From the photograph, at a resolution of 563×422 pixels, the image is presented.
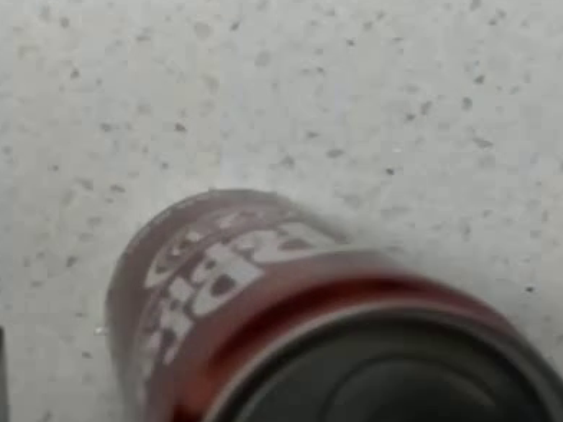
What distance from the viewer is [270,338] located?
145 mm

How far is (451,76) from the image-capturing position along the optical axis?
0.784 feet

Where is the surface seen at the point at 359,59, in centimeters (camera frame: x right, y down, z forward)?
(1.6, -3.2, 23.3)

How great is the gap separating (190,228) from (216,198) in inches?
0.77

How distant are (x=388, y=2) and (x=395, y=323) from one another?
0.349ft

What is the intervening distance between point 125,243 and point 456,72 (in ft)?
0.263

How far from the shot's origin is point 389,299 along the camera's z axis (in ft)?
0.479

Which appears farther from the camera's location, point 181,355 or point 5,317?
point 5,317

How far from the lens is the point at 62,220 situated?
0.725 feet

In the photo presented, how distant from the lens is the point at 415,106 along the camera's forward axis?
0.238m

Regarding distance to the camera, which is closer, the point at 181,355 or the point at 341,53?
the point at 181,355

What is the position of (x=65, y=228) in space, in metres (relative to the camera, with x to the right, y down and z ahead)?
(-0.046, 0.004, 0.221)

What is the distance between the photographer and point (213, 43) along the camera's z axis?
0.737 ft

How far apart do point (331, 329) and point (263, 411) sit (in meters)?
0.014

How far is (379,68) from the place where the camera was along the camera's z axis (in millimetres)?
235

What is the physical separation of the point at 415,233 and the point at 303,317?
0.101 m

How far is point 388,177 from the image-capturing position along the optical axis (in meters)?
0.239

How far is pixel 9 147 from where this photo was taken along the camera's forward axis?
21.6 centimetres

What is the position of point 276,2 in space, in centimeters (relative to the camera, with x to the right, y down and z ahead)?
(-0.2, -4.4, 22.7)
